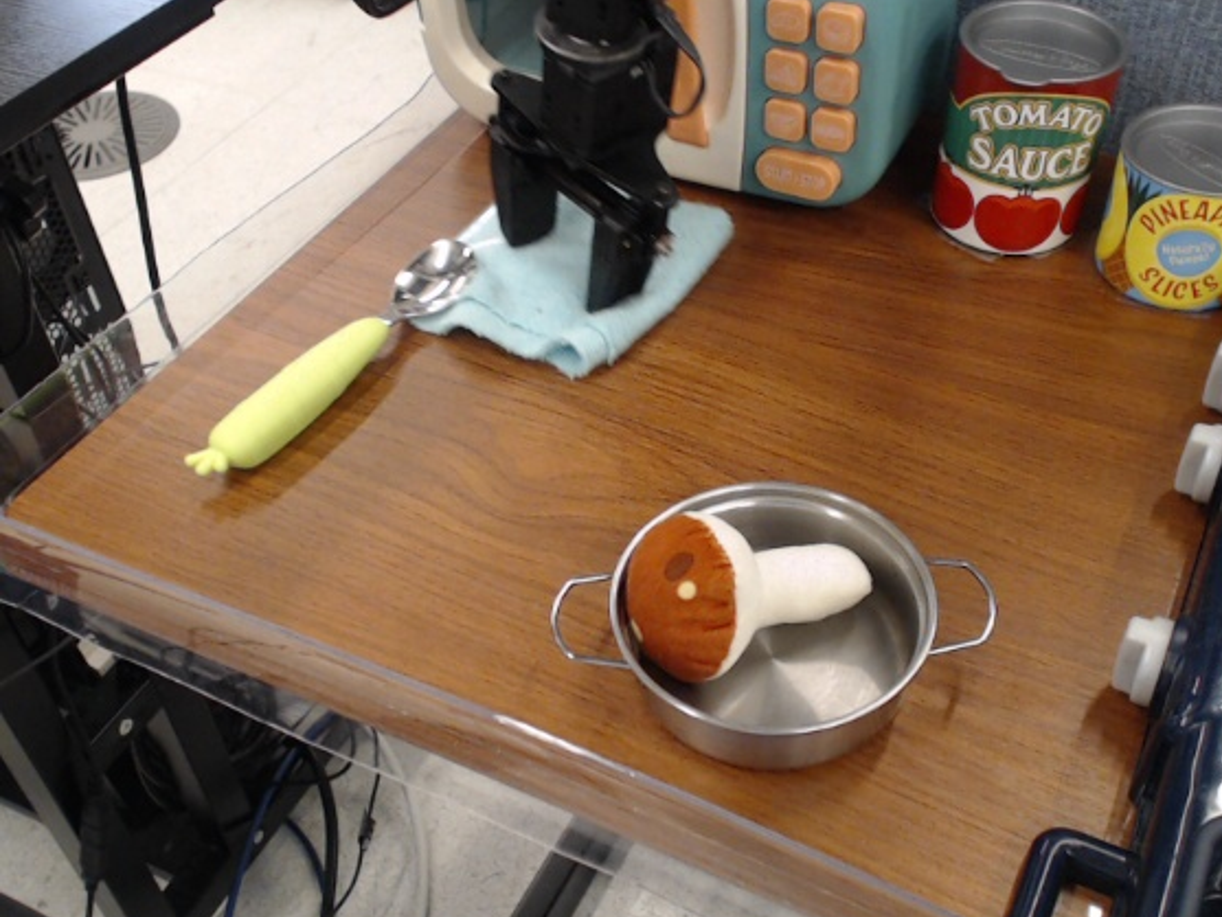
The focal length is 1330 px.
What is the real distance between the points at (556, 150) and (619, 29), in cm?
6.0
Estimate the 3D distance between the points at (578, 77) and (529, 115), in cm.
4.2
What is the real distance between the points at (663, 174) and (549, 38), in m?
0.066
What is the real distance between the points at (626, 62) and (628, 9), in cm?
1.8
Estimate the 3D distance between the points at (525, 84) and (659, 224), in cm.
8.6
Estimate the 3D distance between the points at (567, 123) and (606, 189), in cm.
3.3
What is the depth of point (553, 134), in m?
0.516
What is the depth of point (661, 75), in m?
0.512
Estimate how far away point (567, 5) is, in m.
0.472
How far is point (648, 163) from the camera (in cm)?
51.4
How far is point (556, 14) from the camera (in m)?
0.476
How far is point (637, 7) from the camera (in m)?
0.476
